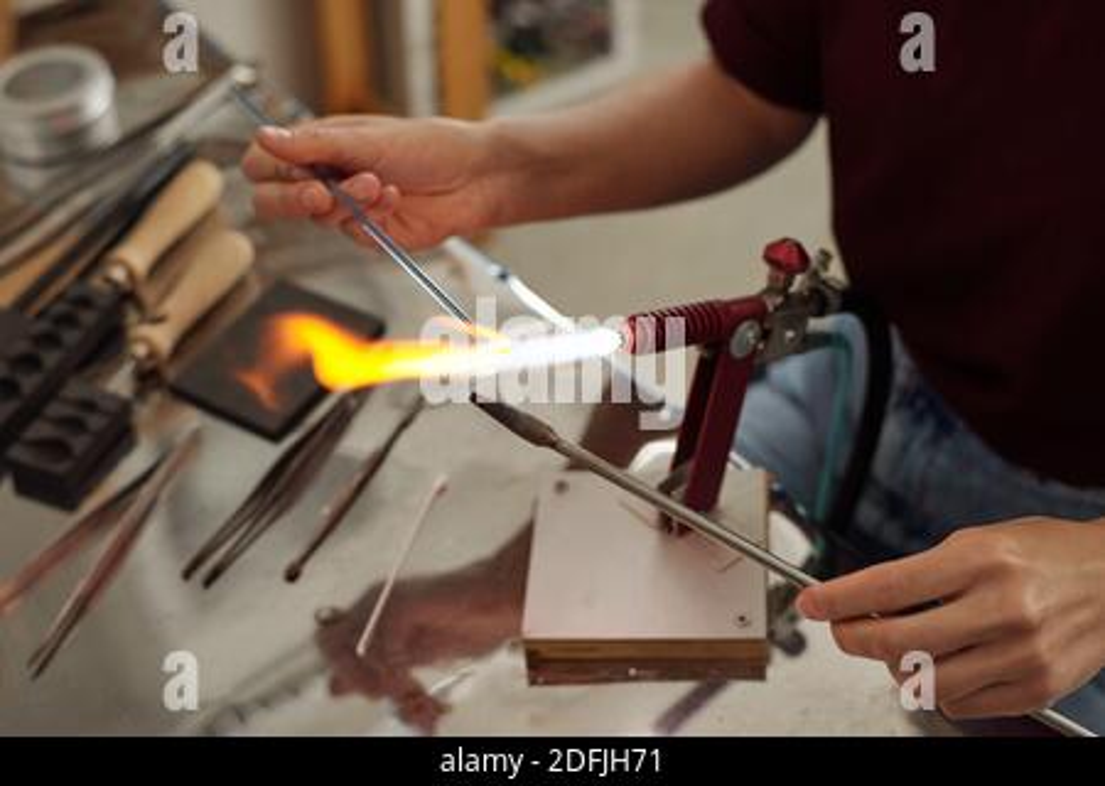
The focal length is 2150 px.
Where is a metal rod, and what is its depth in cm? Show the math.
Position in the image: (688, 517)
Endpoints: (472, 399), (1091, 733)
Size in the image = √((1091 - 472)² + (733 - 399)²) = 703 px
Real size ≈ 25.9 cm
Depth = focal length · real size / size in the image = 2150 · 25.9 / 703 = 79.2 cm
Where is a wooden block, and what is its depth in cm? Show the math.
Position in the image: (642, 590)
Endpoints: (529, 580), (764, 600)
Size in the image = √((764 - 529)² + (600 - 580)²) = 236 px
Real size ≈ 9.2 cm
Depth = focal length · real size / size in the image = 2150 · 9.2 / 236 = 83.8 cm
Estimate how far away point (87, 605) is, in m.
0.871
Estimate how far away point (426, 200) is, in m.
0.941
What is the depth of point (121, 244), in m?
1.002
